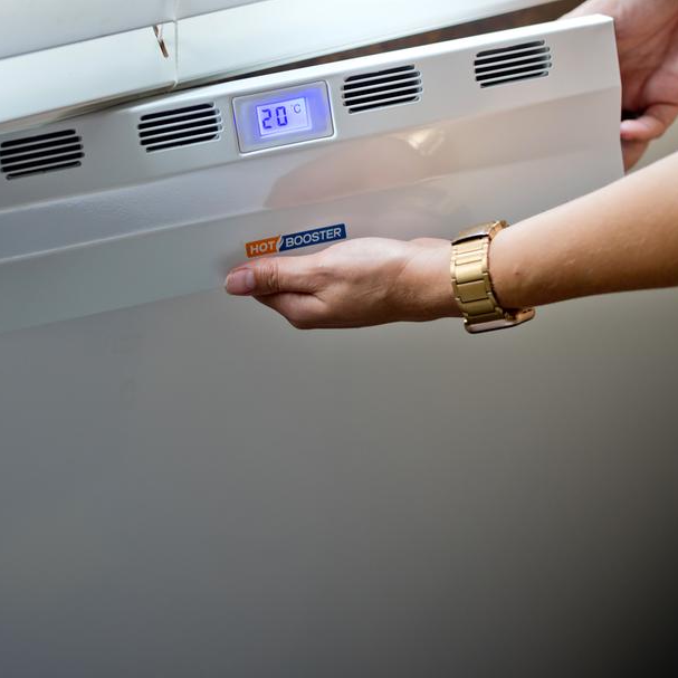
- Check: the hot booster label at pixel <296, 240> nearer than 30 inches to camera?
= no
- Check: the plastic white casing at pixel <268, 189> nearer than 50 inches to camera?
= yes
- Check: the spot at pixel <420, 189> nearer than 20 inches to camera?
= no
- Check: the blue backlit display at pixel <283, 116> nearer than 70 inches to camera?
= yes
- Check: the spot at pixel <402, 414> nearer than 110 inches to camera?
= yes
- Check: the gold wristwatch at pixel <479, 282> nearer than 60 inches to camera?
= yes
